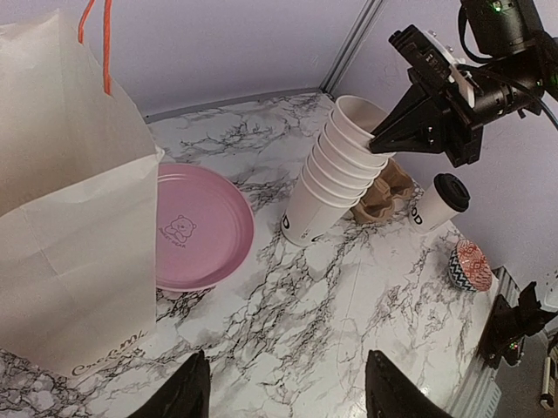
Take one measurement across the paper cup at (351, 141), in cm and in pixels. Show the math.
True size ~ 7.4 cm
Endpoints: (326, 123), (382, 163)
Size in pixels = sqrt((382 - 326)**2 + (163 - 123)**2) = 69 px
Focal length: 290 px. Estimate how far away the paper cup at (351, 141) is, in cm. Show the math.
Depth = focal length * true size / size in pixels = 290 * 7.4 / 69 = 31.1 cm
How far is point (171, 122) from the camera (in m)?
0.499
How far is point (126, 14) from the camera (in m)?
0.321
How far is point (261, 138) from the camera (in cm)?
55.8
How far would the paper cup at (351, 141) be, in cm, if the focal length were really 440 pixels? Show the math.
Depth = focal length * true size / size in pixels = 440 * 7.4 / 69 = 47.2 cm
